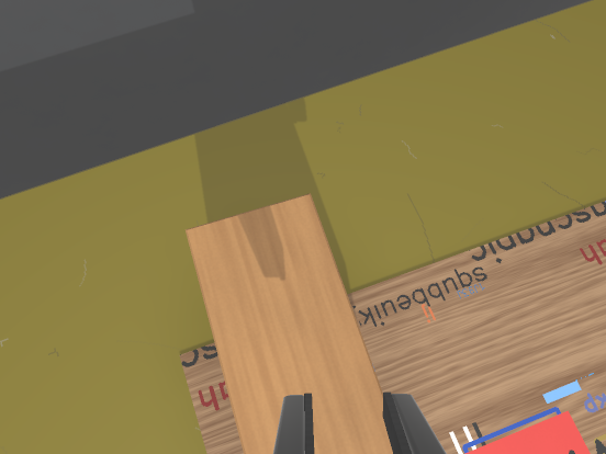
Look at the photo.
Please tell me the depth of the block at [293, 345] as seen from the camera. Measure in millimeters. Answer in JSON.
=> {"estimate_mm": 156}
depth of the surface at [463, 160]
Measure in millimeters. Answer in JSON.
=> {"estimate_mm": 257}
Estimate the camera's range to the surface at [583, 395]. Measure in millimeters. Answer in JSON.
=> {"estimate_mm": 215}
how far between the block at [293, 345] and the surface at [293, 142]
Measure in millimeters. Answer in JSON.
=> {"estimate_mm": 129}
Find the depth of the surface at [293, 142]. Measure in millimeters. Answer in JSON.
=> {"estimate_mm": 260}
